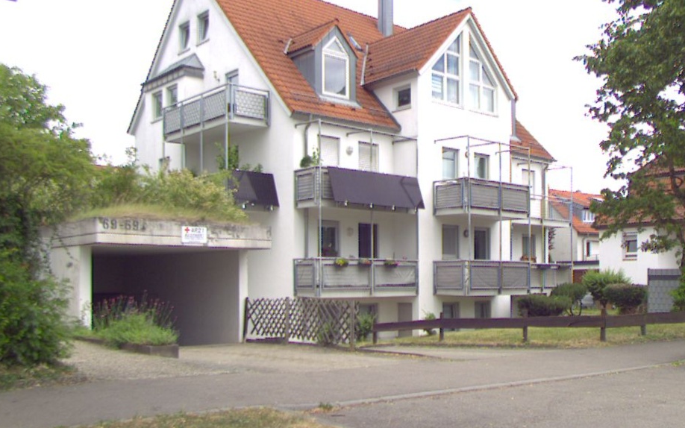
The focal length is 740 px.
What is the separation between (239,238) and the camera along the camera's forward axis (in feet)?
55.5

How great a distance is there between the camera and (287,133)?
79.4 ft

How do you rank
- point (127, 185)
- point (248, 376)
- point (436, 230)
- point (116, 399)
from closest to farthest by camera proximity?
1. point (116, 399)
2. point (248, 376)
3. point (127, 185)
4. point (436, 230)

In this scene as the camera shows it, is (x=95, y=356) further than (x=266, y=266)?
No

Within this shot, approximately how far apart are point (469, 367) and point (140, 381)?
16.5 feet

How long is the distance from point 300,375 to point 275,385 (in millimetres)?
870

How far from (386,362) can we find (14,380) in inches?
217

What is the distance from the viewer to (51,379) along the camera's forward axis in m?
8.56

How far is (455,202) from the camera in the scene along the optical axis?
25261 mm

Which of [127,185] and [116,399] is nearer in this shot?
[116,399]

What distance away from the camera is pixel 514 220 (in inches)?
1165

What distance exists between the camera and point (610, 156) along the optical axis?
69.3 feet

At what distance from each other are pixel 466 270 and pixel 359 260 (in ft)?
17.1

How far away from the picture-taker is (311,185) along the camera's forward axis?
2311 cm

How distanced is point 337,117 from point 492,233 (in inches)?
304

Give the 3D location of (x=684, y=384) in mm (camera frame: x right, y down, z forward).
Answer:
(4866, 2318, 10082)

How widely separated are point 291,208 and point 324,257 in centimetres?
208

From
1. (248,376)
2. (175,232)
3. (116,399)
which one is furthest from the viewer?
(175,232)

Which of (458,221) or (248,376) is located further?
(458,221)

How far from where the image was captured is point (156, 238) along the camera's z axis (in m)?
15.7

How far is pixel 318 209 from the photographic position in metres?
24.3

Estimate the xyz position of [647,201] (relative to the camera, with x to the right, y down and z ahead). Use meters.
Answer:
(9.25, -0.38, 21.98)

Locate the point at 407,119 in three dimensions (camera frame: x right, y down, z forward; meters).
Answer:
(2.30, -3.18, 26.23)
